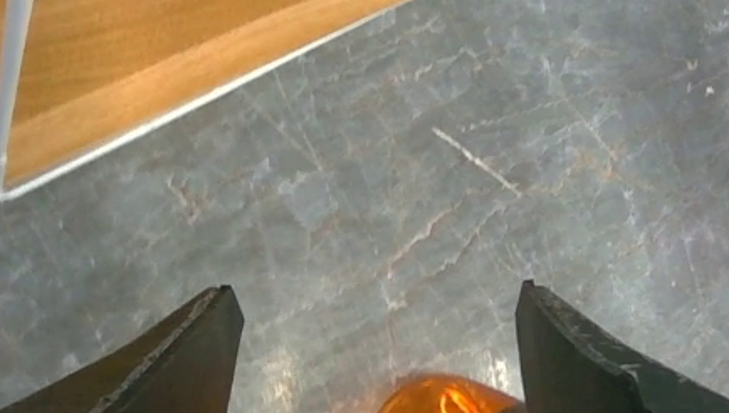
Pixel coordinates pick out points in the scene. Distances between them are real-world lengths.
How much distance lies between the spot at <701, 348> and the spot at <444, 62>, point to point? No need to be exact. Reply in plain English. I'd say 26 cm.
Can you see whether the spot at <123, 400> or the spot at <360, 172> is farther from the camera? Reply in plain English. Farther: the spot at <360, 172>
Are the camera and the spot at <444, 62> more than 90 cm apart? No
